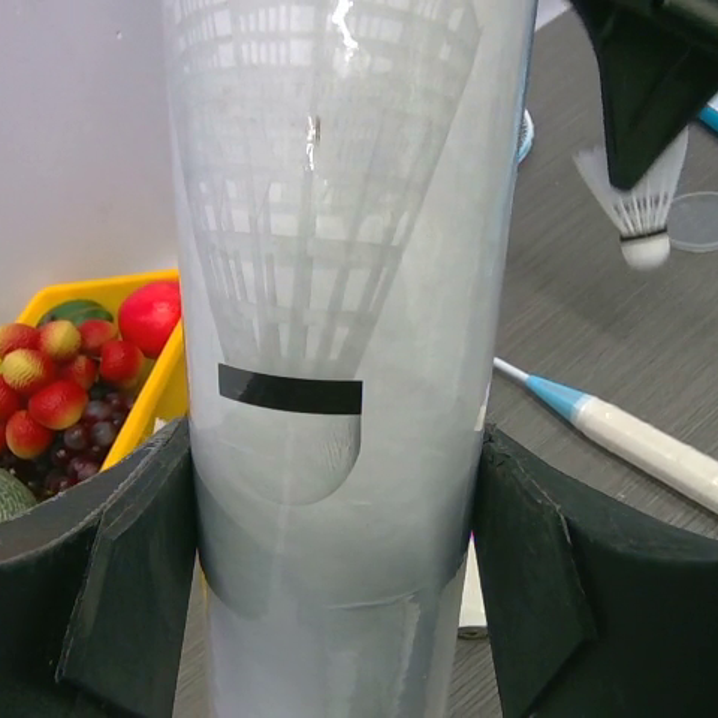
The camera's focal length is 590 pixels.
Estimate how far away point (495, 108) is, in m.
0.088
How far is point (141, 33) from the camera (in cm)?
59.1
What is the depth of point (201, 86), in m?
0.085
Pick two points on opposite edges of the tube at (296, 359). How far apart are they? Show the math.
True span ≈ 5.5 cm
Opposite edges: (189, 359), (491, 359)
Span in pixels = 491 - 189 = 302 px
